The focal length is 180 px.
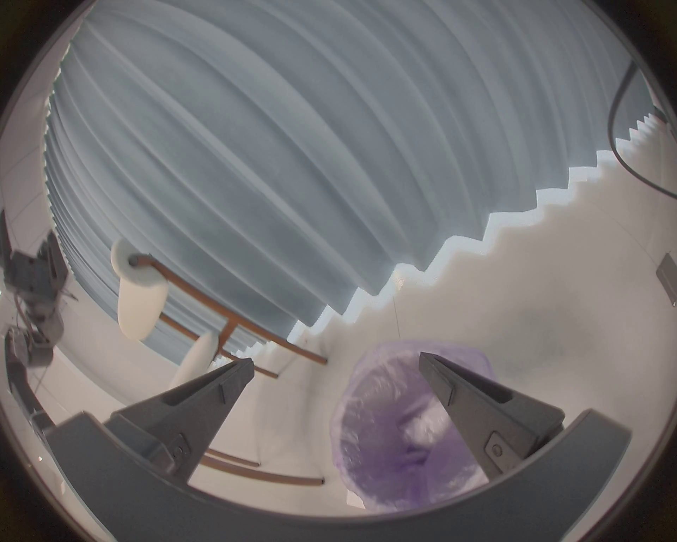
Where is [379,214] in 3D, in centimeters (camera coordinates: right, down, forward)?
(11.9, -16.5, 50.4)

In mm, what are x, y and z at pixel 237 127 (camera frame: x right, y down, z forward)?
(-262, -376, 361)

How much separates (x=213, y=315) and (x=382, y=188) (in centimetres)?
104.8

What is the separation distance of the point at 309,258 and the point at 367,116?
47.9 cm

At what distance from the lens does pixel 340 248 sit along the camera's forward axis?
22.19 inches

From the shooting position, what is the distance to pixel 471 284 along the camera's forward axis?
1.552 feet

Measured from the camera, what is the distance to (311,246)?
646 millimetres

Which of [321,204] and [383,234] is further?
[383,234]

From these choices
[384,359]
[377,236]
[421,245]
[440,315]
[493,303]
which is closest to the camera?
[384,359]

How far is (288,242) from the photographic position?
0.609 metres

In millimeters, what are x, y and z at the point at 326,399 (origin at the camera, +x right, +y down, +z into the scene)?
(-39, 447, 558)

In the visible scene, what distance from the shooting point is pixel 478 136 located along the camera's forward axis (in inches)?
13.72

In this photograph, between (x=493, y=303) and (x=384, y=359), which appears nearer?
(x=384, y=359)

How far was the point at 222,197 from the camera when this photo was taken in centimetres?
48.4

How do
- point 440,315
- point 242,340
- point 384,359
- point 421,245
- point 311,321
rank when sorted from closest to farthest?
point 384,359 → point 440,315 → point 421,245 → point 311,321 → point 242,340

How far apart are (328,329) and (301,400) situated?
0.326 meters

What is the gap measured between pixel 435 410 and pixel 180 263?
3.257 feet

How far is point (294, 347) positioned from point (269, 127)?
68.9 centimetres

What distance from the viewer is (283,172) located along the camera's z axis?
0.443 meters

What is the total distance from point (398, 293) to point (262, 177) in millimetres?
586

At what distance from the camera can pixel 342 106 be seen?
34.2 centimetres

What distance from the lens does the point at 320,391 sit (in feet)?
1.971

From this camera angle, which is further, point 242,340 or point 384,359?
point 242,340
